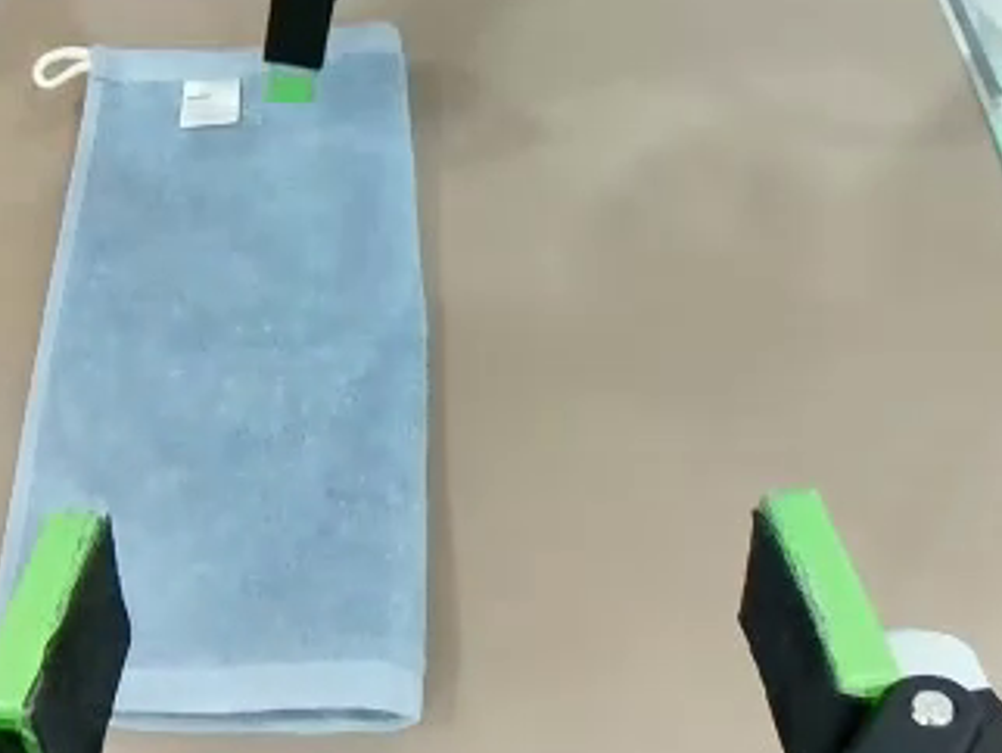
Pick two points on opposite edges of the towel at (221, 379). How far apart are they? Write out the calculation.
True size ≈ 17.6 cm
Edges: (35, 379), (424, 379)
Size in the image = 424 - 35 = 389 px
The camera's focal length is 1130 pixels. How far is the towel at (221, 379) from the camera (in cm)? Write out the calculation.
Distance = focal length · true size / size in the image = 1130 · 17.6 / 389 = 51.1 cm
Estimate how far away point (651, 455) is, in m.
0.475
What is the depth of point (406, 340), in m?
0.506
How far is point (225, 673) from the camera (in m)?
0.408
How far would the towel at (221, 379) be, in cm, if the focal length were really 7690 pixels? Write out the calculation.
Distance = focal length · true size / size in the image = 7690 · 17.6 / 389 = 347.9 cm
